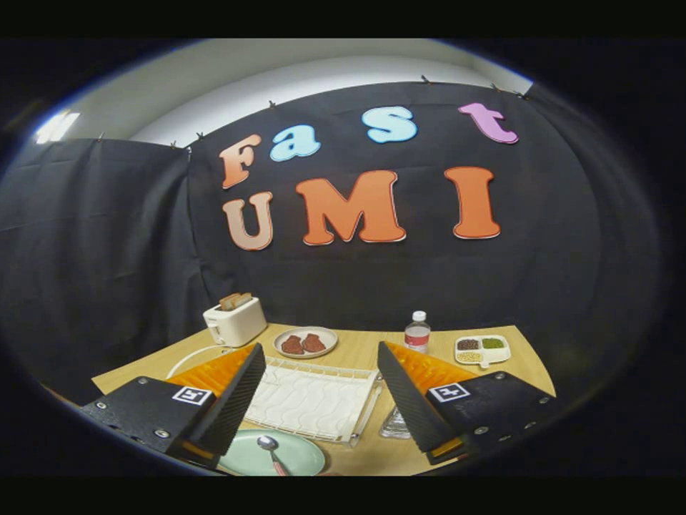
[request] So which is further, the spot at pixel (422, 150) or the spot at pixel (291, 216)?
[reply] The spot at pixel (291, 216).
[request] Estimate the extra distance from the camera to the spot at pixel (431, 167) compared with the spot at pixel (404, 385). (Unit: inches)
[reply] 21.0 in.
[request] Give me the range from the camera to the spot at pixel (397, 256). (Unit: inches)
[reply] 27.7 in.
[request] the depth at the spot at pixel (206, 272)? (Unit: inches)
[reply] 36.7 in.
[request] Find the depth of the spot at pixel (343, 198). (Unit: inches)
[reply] 28.5 in.
